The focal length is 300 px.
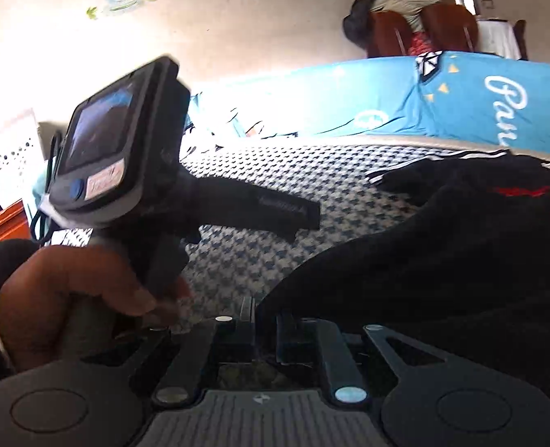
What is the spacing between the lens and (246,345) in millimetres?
88

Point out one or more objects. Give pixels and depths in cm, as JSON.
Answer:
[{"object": "black garment", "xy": [442, 261], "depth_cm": 22.6}, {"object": "white perforated basket", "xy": [10, 151], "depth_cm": 52.4}]

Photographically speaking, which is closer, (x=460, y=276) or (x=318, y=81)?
(x=460, y=276)

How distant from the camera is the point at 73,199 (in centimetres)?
12.2

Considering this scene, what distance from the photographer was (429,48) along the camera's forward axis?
1414mm

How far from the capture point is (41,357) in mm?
99

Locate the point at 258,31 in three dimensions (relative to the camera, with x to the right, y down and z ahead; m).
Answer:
(-0.072, -0.972, 1.312)

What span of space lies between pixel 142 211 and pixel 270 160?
522 mm

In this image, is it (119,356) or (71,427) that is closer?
(71,427)

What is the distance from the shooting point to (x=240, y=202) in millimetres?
166

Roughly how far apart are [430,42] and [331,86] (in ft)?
4.458

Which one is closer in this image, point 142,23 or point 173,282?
point 173,282

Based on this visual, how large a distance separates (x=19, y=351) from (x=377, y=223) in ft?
1.148

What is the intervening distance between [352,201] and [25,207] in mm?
758

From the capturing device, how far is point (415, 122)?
1.676ft

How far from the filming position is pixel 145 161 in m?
0.119

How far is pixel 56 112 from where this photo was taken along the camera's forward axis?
0.879 metres

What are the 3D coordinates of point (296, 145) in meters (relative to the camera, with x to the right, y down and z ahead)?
(0.050, -0.175, 0.666)
